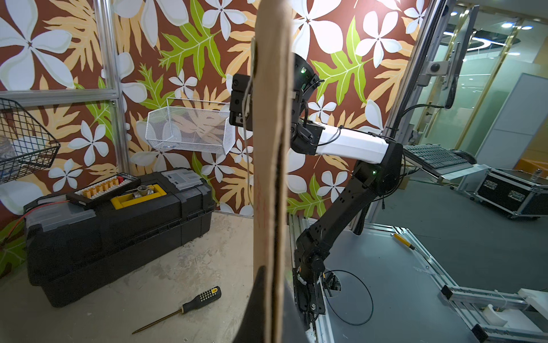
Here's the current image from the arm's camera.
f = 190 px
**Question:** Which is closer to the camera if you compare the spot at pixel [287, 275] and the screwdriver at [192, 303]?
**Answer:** The screwdriver at [192, 303], it seems.

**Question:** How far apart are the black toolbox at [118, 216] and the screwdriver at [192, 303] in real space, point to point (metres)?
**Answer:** Straight line: 0.264 metres.

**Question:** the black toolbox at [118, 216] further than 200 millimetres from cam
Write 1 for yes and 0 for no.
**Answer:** 1

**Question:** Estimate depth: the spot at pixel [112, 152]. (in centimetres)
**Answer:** Roughly 77.1 centimetres from the viewpoint.

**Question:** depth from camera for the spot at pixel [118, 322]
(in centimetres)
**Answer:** Somewhere near 42.3 centimetres.

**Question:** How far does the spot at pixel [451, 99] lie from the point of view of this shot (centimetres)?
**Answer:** Roughly 48.8 centimetres.

